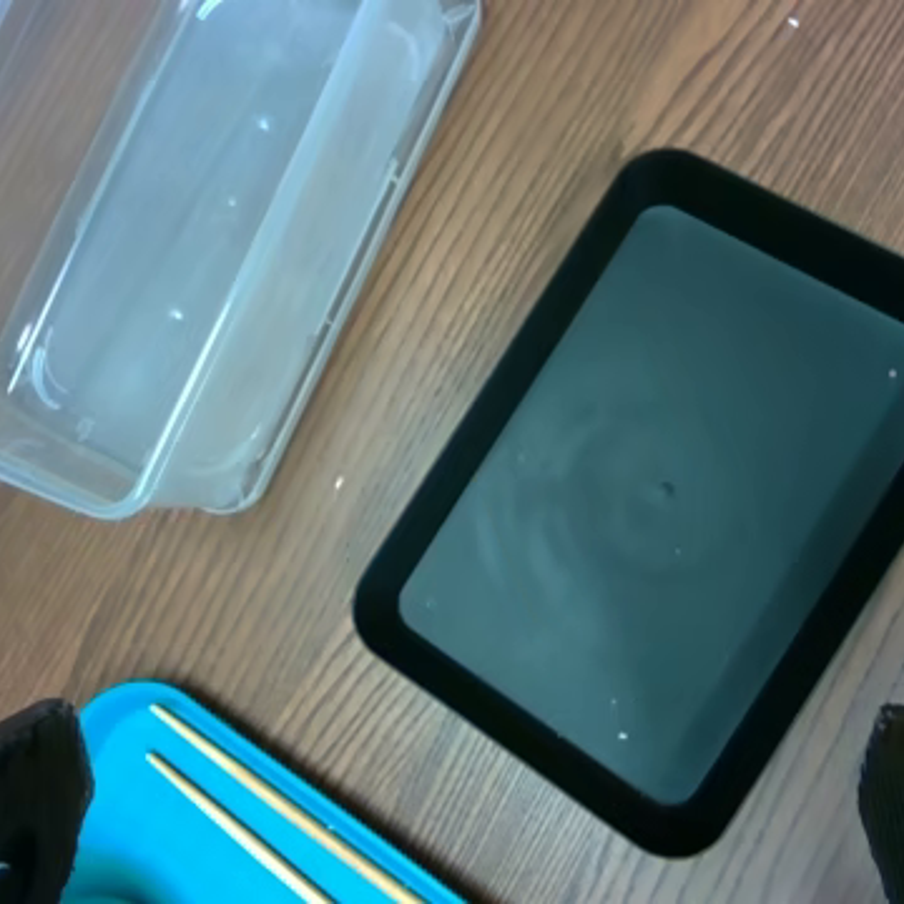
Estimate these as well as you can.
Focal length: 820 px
The approach depth from the fingertips to the chopstick at column 184, row 729 is about 245 mm.
Measured sideways from the fingers, the position of the chopstick at column 184, row 729 is 148 mm left.
